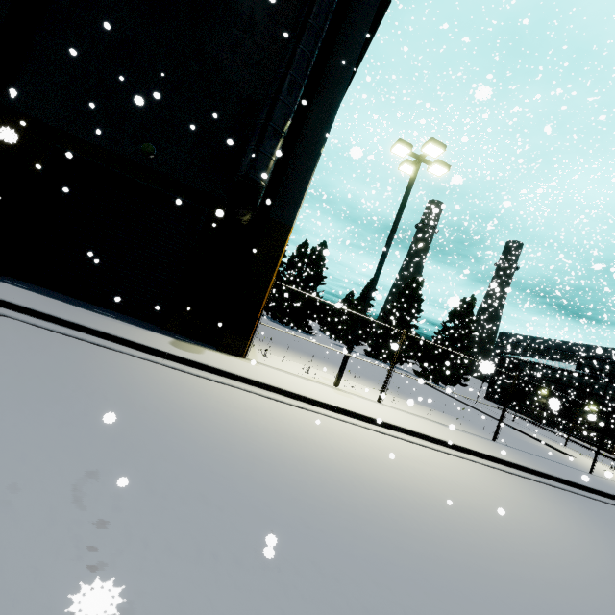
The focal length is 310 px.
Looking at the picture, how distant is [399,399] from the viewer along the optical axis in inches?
591

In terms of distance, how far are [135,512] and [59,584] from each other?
86 centimetres

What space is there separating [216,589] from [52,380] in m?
4.32

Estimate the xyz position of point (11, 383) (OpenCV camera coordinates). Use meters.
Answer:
(-4.29, 1.11, 4.45)

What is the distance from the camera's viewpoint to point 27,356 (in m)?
5.49

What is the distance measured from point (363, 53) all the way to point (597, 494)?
20926 millimetres

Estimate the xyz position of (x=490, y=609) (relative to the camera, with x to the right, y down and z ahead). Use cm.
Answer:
(212, 350, 356)

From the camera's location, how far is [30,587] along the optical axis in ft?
6.94

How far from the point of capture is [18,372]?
4.86 metres

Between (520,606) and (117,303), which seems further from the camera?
(117,303)

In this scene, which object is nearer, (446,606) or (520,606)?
(446,606)

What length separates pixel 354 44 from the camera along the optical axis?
36.2ft

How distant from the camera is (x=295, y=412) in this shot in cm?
797

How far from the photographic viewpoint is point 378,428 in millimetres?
9148

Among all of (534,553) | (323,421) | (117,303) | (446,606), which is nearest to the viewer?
(446,606)

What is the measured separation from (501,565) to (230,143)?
10811 millimetres

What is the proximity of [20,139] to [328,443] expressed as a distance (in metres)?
12.8

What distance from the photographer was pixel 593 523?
8117mm

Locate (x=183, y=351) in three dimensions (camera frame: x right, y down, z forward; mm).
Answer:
(-3554, 1249, 8781)

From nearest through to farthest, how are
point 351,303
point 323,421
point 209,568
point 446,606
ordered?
point 209,568
point 446,606
point 323,421
point 351,303

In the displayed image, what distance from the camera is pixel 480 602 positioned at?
142 inches

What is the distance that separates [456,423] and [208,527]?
46.0 feet

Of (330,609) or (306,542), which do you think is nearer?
(330,609)
